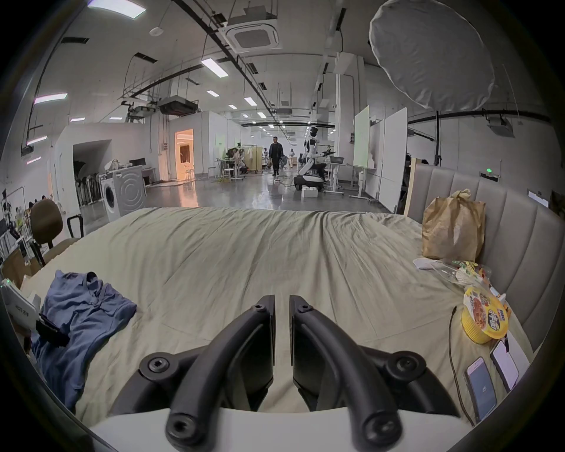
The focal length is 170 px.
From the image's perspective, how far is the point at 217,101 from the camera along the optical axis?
5.537m

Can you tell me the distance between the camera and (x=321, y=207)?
279.0 cm

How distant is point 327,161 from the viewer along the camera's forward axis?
374.4 cm

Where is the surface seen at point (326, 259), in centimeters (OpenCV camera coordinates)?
(13.2, 10.2, 49.0)

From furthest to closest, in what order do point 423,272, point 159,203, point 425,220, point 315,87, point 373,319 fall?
point 315,87 > point 159,203 > point 425,220 > point 423,272 > point 373,319

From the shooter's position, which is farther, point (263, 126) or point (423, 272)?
point (263, 126)

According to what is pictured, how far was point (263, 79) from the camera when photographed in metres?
4.969

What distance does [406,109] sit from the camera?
5.195 ft

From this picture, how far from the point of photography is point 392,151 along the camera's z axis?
2300 mm

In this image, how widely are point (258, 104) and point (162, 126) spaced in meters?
4.283

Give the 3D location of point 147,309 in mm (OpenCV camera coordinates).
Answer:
(-300, 184, 262)

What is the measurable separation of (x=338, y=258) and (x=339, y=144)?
17.974ft

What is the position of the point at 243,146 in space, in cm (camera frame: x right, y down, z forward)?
(-161.2, -328.6, 631.8)

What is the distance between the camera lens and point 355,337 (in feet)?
0.817

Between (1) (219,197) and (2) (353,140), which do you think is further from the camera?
(2) (353,140)

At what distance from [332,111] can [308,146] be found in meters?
3.766

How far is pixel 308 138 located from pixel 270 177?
8.092ft

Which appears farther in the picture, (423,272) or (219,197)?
(219,197)

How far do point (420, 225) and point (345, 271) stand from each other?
0.664 meters

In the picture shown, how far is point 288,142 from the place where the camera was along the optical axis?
6215 mm

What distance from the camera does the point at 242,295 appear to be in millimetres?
349

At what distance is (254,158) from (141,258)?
6.710 metres

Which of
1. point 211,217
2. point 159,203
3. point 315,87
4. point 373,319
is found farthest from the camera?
point 315,87
